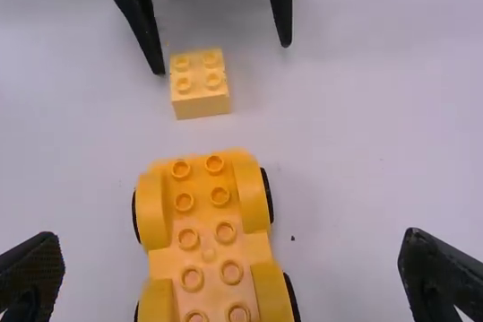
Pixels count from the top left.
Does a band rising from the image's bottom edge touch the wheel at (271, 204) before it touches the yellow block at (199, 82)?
Yes
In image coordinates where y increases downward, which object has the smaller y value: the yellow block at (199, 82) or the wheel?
The yellow block
